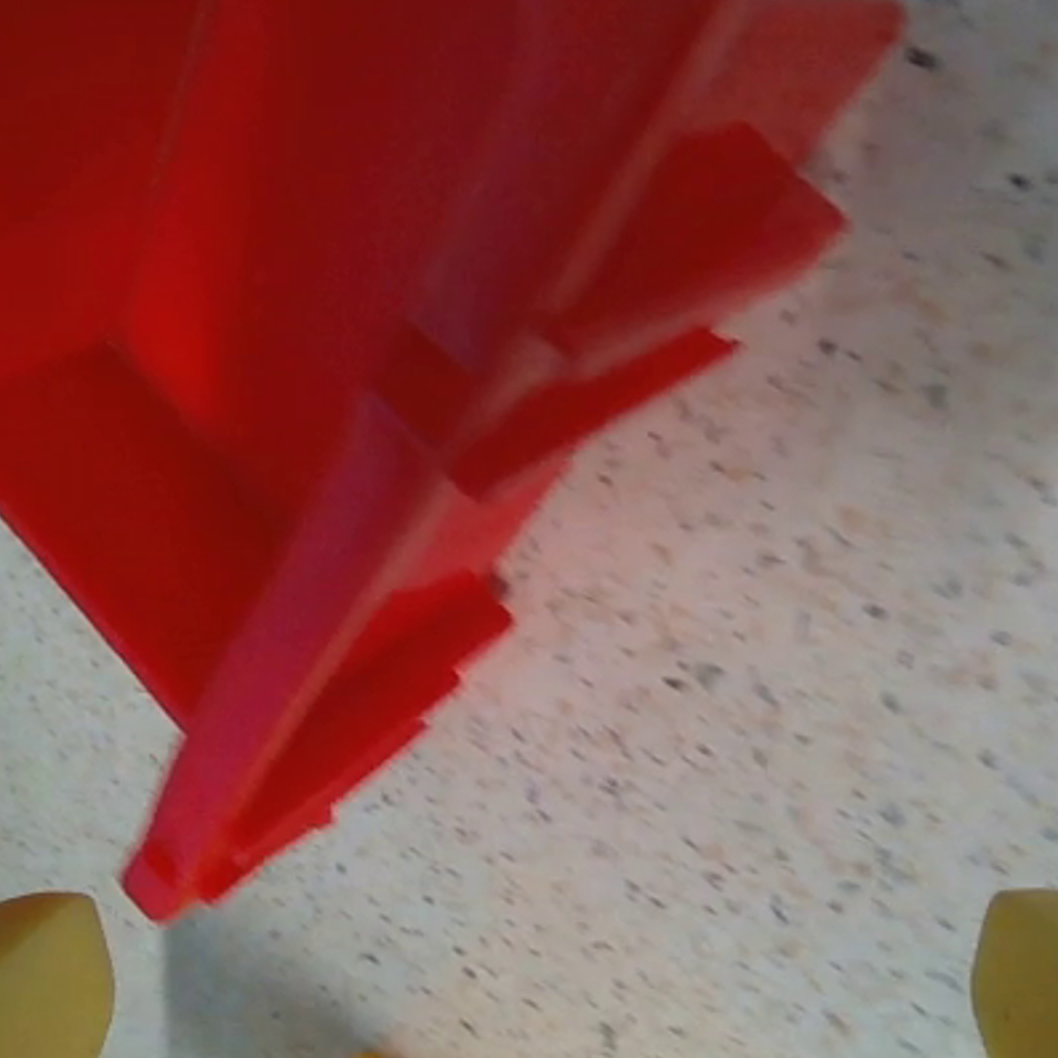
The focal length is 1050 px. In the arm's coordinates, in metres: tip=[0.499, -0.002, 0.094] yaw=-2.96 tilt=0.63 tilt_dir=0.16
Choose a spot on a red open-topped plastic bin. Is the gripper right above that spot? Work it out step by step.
Red open-topped plastic bin: at (249, 233)
Where the gripper would land: (861, 599)
Error right in the picture ~ -0.115 m
Error up in the picture ~ 0.044 m
Picture right, in the arm's axes = (cos(yaw), sin(yaw)) = (cos(-2.96), sin(-2.96)) = (-0.984, -0.181)
Picture up, in the arm's axes = (-sin(yaw), cos(yaw)) = (0.181, -0.984)
Move = error right * picture right + error up * picture up = -0.115 * (-0.984, -0.181) + 0.044 * (0.181, -0.984) = (0.121, -0.022) m
Goal = tip + move = (0.499, -0.002) + (0.121, -0.022) = (0.620, -0.024) m
Length of the move = sqrt(0.121**2 + (-0.022)**2) = 0.123 m
Lined up (within 0.02 m)? 0.123 >= 0.02, so no
